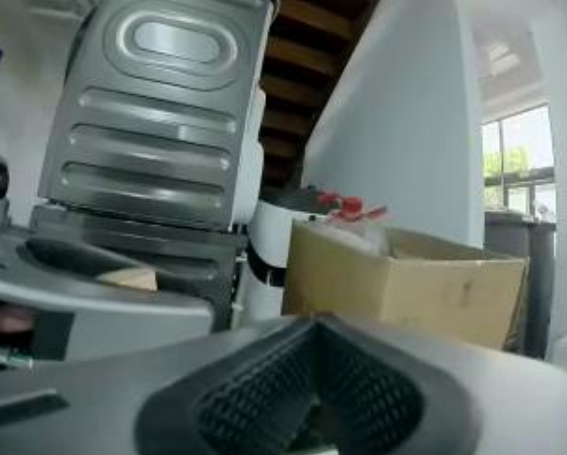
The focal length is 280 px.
pixel (79, 341) distance from pixel (165, 6) (m) = 0.85
farther from lens, pixel (356, 163) or pixel (79, 341) = pixel (356, 163)
pixel (180, 51) depth value (m) = 0.63
measured distance pixel (180, 51) to pixel (255, 53) (m) = 0.20
camera depth of pixel (246, 128) (m) = 0.70
